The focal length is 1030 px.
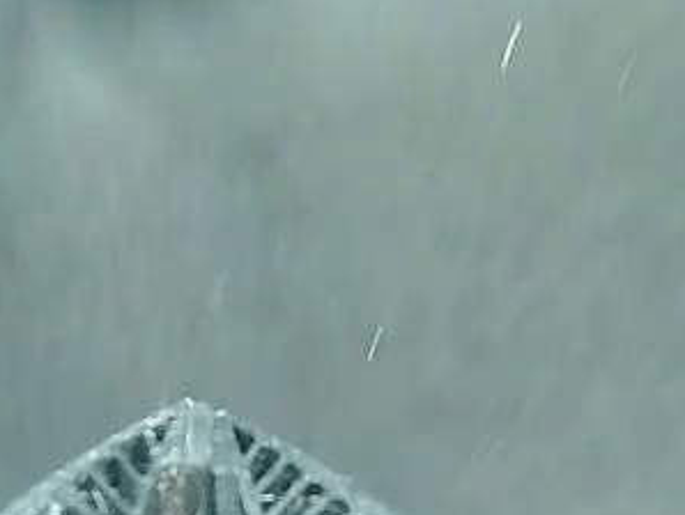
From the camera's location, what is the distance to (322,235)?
7.73 inches

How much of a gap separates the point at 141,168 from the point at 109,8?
0.103 ft

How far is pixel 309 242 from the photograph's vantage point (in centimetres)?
19.6

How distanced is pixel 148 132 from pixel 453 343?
70 millimetres

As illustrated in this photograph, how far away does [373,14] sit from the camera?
204mm

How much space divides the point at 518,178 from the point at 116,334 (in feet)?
0.27

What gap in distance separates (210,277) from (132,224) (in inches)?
0.69

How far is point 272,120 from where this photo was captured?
0.649 ft

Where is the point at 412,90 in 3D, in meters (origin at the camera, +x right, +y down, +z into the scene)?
(0.013, -0.032, 0.203)

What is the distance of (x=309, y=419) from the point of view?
0.19 metres

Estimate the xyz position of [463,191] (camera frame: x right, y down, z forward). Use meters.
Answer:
(0.023, -0.013, 0.202)

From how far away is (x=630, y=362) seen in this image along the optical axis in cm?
20.2

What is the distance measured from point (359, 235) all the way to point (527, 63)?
48mm

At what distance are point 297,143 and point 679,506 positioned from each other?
10.0 centimetres

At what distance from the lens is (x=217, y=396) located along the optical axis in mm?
189

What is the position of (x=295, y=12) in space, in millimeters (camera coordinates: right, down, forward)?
(-9, -47, 201)

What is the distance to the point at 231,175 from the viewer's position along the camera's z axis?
195 millimetres

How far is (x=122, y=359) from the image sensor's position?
187 mm
